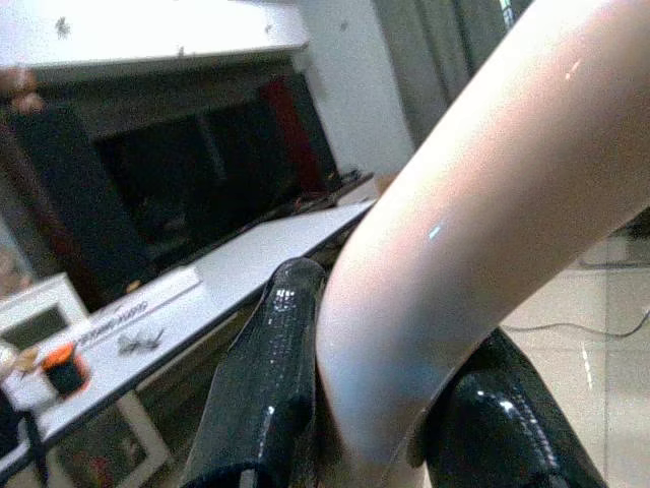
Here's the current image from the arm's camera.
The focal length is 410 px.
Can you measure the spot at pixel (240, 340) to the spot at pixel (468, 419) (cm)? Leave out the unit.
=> 3.5
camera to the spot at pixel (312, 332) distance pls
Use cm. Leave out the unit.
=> 6.4
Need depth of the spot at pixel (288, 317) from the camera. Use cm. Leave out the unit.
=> 6.4
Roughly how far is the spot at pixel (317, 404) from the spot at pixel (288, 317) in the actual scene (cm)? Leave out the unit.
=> 1.4
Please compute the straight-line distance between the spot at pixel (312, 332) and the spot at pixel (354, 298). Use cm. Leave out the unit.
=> 0.9
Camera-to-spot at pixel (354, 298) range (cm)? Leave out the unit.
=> 6.0
